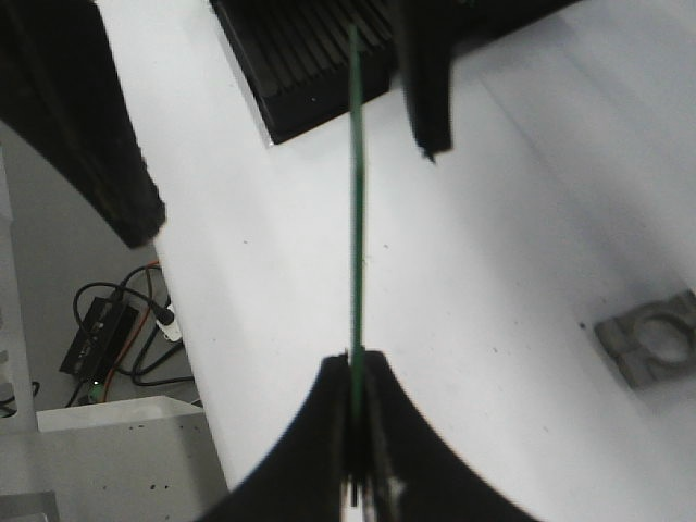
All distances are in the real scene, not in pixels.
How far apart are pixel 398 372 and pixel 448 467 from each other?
0.234 m

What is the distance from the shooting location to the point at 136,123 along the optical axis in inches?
16.88

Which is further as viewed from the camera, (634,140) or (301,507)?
(634,140)

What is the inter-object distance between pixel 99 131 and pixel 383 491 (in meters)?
0.108

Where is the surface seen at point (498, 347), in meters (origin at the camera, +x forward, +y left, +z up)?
(0.297, -0.085, -0.055)

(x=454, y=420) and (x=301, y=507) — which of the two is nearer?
(x=301, y=507)

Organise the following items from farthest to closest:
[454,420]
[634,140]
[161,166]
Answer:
[161,166] → [634,140] → [454,420]

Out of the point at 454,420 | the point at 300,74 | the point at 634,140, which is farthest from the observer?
the point at 300,74

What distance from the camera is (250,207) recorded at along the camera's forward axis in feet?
1.220

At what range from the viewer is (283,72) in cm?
37.4

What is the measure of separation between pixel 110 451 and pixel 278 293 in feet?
1.317

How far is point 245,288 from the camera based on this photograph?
344 mm

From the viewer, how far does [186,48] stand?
0.456m

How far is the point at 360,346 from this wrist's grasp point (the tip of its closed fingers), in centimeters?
1.1

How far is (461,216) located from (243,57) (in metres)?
0.205

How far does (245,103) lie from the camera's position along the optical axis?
0.416 metres

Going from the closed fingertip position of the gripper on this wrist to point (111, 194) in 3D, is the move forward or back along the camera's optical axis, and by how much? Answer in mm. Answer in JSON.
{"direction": "forward", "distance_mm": 21}

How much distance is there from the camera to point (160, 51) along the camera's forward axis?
1.511ft

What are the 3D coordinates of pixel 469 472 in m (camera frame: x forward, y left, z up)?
(0.071, -0.016, -0.030)

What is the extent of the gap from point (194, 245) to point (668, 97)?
1.060 feet

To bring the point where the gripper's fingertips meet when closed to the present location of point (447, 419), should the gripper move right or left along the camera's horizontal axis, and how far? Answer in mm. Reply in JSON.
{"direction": "right", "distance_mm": 52}

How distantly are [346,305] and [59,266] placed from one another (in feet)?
4.097

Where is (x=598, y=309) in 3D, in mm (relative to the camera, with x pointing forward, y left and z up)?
(295, -139, -33)

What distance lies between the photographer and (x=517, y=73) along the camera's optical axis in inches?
14.82

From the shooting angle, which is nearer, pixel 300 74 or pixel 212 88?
pixel 300 74

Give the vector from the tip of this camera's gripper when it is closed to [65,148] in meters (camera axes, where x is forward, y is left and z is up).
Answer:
(0.011, 0.069, 0.056)

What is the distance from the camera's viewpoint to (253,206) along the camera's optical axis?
1.220 feet
